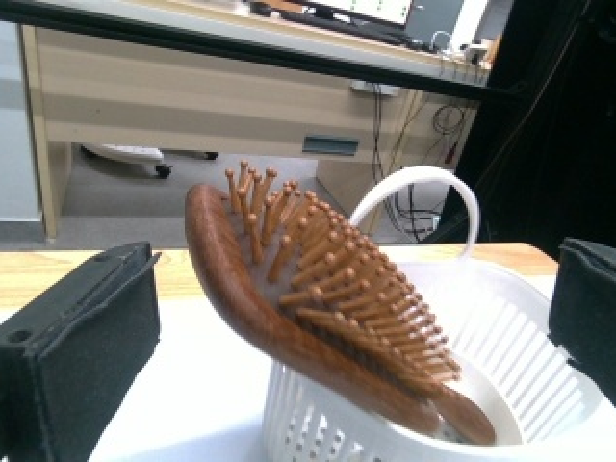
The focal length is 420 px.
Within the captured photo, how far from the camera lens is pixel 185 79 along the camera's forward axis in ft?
3.966

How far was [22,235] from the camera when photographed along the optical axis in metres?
1.254

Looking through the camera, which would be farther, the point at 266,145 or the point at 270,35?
the point at 266,145

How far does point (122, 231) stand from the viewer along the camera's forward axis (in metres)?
1.401

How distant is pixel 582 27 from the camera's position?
1139mm

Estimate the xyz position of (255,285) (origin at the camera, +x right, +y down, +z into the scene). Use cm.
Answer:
(-1.4, 1.5, 11.2)

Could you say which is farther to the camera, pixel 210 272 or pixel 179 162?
pixel 179 162

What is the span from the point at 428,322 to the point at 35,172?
134.0 cm

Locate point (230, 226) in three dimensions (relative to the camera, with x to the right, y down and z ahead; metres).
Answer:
(-0.024, -0.001, 0.128)

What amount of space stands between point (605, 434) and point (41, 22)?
3.320 ft

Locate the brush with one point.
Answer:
(287, 289)

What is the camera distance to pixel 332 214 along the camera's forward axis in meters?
0.137

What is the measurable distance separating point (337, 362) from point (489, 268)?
6.72 inches

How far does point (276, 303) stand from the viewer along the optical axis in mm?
113

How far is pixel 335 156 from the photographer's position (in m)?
1.545

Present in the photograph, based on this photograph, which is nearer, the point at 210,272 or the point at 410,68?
the point at 210,272

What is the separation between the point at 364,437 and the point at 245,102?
1.270 metres

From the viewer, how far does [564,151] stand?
4.314 feet
